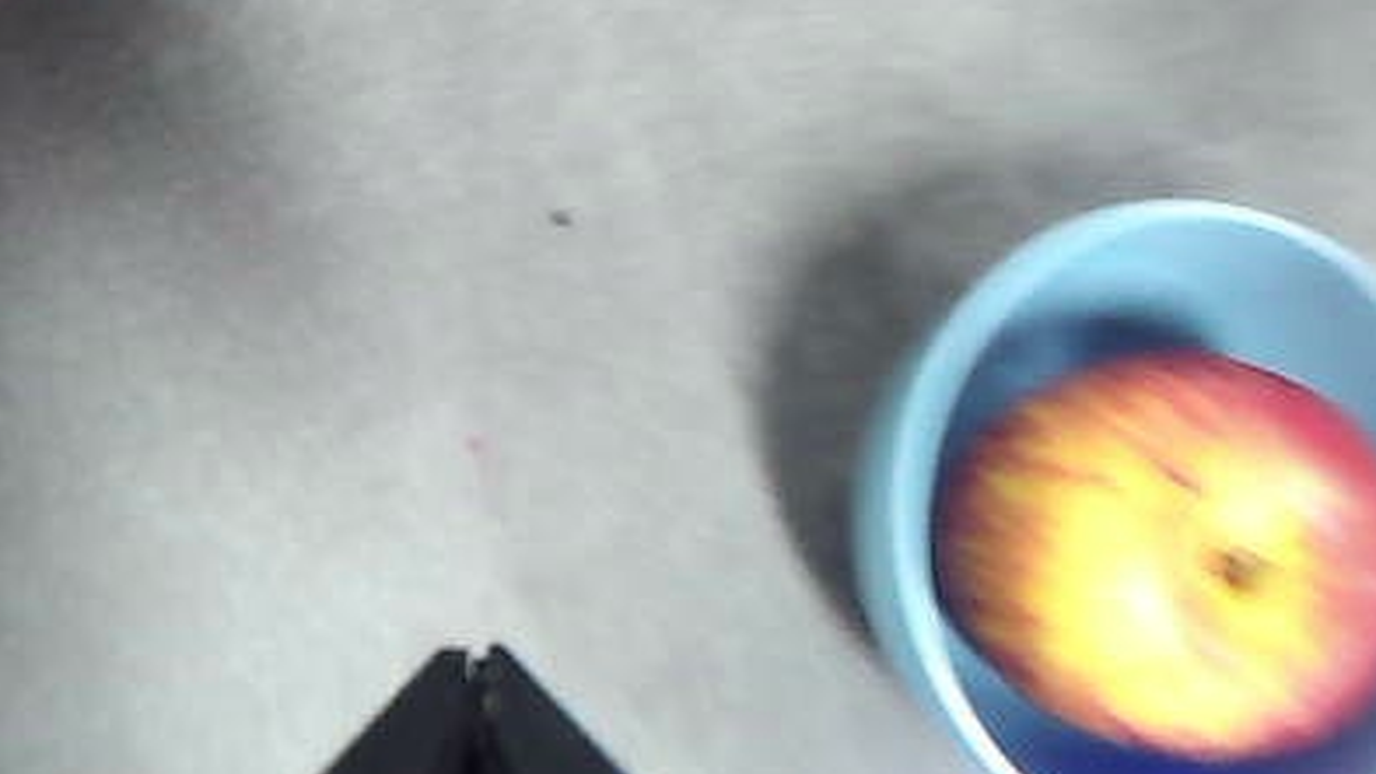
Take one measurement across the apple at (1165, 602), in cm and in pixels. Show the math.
Actual size ≈ 6.9 cm
Edge pixels: (1119, 742), (1244, 366)
Size in the image = sqrt((1244 - 1119)^2 + (742 - 366)^2) = 396 px
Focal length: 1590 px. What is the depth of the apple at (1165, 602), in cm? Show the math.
Distance = focal length * actual size / size in the image = 1590 * 6.9 / 396 = 27.7 cm
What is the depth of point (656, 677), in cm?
31.4
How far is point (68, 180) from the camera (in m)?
0.30
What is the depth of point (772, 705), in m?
0.32
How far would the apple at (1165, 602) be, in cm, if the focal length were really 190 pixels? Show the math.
Distance = focal length * actual size / size in the image = 190 * 6.9 / 396 = 3.3 cm
